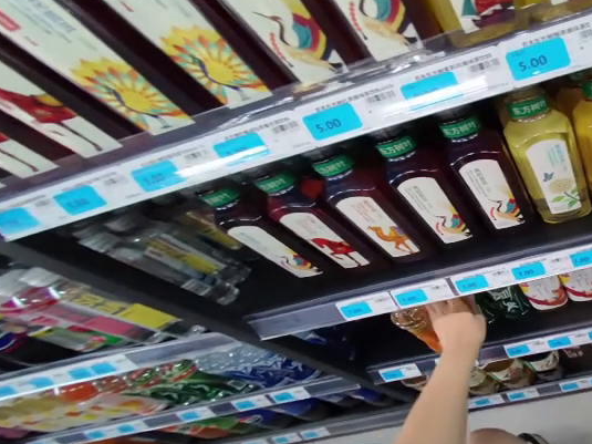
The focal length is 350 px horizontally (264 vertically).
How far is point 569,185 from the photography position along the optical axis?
0.326 m

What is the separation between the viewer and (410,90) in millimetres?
253

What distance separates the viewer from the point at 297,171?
1.621ft

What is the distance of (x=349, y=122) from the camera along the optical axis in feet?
0.934

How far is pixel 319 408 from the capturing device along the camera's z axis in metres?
1.121

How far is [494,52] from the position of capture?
213 mm

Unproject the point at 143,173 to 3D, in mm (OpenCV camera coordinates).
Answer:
(-108, -52, 393)

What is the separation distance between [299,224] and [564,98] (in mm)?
382

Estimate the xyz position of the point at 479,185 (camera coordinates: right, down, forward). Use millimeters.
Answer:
(184, -57, 365)

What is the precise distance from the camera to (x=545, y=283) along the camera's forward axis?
48.1 centimetres

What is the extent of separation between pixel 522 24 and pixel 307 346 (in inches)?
27.39

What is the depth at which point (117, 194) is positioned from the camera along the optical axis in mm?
413

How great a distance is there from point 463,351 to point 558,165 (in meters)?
0.340

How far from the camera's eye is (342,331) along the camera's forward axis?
86.2 centimetres

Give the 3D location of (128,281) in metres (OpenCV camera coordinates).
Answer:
(-0.177, 0.095, 0.587)

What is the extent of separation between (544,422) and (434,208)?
2.974 ft

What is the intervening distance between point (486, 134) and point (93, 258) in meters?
0.476

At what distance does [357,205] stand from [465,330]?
0.876ft
